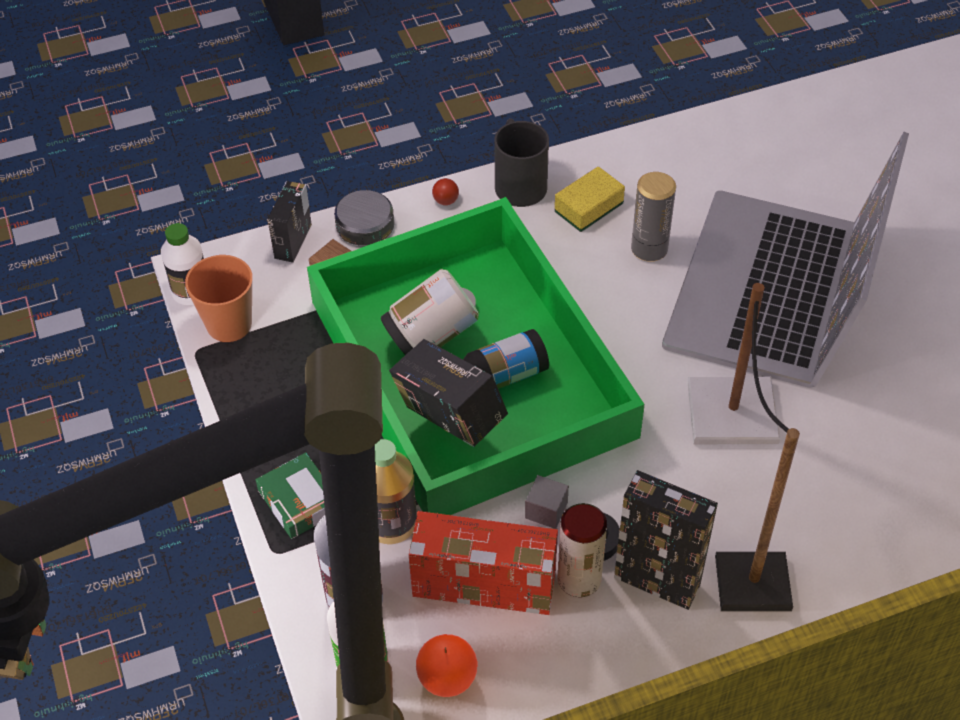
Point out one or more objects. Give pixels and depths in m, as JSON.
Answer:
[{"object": "jar", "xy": [430, 313], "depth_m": 1.933}, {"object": "sponge", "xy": [589, 199], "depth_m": 2.135}]

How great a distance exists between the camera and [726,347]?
78.63 inches

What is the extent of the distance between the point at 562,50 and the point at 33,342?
1.377m

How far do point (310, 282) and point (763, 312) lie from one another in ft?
2.038

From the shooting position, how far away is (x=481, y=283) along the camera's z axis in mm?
2084

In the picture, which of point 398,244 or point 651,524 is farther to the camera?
point 398,244

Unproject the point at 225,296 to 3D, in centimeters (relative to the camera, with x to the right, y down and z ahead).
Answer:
(-35.1, -8.8, 204.7)

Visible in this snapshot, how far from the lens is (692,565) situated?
1.690 meters

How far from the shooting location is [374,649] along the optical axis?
1.463 m

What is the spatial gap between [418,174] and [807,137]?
1142 millimetres

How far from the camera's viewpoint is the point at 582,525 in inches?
66.38

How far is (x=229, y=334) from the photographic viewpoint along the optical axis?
2.011 meters

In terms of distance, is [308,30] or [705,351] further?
[308,30]

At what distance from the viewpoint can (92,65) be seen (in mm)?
3441

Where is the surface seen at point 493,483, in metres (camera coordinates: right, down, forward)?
(0.017, 0.153, 1.843)

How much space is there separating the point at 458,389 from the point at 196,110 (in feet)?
5.777

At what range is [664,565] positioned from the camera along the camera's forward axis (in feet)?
5.639

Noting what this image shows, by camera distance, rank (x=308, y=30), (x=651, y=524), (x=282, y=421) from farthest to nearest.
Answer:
(x=308, y=30)
(x=651, y=524)
(x=282, y=421)
